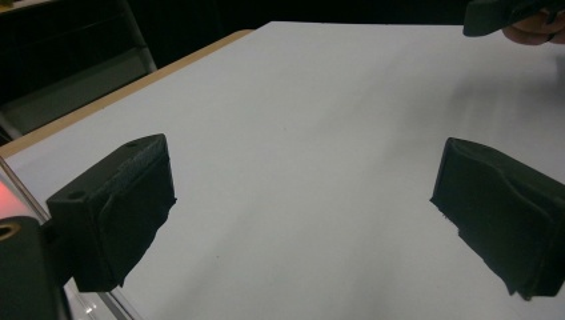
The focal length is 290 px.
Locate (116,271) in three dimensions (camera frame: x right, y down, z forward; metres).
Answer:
(-0.039, 0.026, 0.068)

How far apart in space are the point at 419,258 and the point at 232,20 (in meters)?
1.440

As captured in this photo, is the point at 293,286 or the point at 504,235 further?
the point at 293,286

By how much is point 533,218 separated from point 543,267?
0.011 meters

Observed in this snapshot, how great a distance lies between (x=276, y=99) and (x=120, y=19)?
172.7cm

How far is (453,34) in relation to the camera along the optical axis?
43.1cm

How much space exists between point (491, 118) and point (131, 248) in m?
0.309

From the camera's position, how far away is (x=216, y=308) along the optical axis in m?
0.165

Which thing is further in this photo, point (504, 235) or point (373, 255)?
point (373, 255)

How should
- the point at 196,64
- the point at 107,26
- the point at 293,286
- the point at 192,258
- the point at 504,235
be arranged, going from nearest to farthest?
1. the point at 504,235
2. the point at 293,286
3. the point at 192,258
4. the point at 196,64
5. the point at 107,26

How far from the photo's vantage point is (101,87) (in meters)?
1.622

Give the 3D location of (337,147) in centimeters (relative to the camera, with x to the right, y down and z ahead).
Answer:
(5.0, -1.2, 26.2)

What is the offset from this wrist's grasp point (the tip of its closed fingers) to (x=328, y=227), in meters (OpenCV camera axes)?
(0.022, 0.044, 0.086)

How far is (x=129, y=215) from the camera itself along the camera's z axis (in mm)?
73

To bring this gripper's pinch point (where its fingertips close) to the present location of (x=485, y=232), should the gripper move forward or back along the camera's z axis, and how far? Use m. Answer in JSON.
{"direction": "back", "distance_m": 0.036}

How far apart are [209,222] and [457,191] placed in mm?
173

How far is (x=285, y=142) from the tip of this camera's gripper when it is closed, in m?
0.170

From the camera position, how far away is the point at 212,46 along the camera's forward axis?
0.629 m

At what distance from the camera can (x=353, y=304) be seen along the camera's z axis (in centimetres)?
15.7

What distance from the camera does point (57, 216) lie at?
0.061 meters

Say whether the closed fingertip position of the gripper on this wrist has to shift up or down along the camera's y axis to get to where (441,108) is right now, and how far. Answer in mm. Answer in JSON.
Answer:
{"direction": "up", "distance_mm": 54}

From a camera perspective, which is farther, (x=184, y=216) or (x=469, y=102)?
(x=469, y=102)

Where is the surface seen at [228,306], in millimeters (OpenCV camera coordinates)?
(-31, 84, 165)

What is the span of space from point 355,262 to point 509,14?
0.177 metres

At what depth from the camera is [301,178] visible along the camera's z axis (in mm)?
238

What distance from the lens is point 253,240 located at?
0.197 metres

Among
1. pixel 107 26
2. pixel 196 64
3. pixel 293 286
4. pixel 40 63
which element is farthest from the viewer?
pixel 107 26
